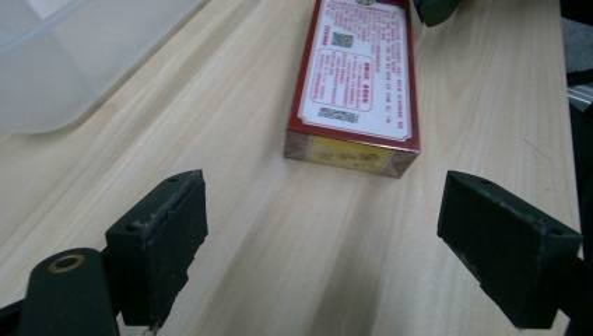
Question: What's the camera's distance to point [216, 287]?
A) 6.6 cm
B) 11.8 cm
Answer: B) 11.8 cm

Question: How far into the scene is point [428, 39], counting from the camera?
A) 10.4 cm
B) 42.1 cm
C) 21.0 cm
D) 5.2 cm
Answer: C) 21.0 cm

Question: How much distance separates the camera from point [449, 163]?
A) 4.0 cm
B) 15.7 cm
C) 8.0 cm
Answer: B) 15.7 cm

